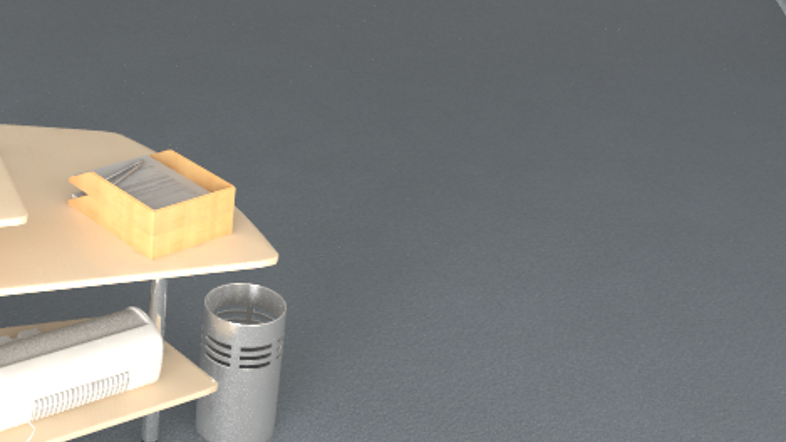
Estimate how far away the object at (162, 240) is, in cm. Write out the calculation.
Edge pixels: (70, 206), (232, 220)
Real span ≈ 36.3 cm
Span in the image = √((232 − 70)² + (220 − 206)²) = 163 px
Focal length ≈ 1490 px
Distance = focal length × real span ÷ span in the image = 1490 × 36.3 ÷ 163 = 331.8 cm
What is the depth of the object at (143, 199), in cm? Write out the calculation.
Edge pixels: (70, 182), (234, 194)
Real span ≈ 36.4 cm
Span in the image = √((234 − 70)² + (194 − 182)²) = 164 px
Distance = focal length × real span ÷ span in the image = 1490 × 36.4 ÷ 164 = 330.7 cm
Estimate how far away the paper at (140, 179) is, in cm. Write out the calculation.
Edge pixels: (87, 173), (207, 193)
Real span ≈ 27.0 cm
Span in the image = √((207 − 87)² + (193 − 173)²) = 122 px
Distance = focal length × real span ÷ span in the image = 1490 × 27.0 ÷ 122 = 329.8 cm
